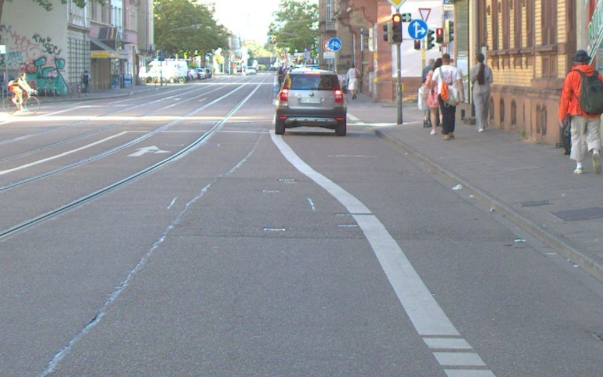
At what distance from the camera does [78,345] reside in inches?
462

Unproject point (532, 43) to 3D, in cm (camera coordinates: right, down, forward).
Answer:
(487, -304, 4382)

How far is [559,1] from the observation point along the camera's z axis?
38721 mm

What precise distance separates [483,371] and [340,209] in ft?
39.5

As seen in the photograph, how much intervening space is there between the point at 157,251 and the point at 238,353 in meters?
6.04

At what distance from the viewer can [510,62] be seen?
46025 mm

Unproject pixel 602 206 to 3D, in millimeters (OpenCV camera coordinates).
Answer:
(3152, 186, 21790)

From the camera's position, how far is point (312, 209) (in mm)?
22772

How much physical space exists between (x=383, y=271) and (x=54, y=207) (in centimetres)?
782

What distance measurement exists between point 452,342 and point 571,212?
9.60m

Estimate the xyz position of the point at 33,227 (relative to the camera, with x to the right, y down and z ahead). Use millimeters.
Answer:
(-2604, 382, 20214)

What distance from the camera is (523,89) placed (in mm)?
45617

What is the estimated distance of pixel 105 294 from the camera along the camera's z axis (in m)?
14.3

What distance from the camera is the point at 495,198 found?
25.0 meters

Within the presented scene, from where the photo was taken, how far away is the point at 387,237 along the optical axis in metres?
19.4

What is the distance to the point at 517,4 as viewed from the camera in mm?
46977
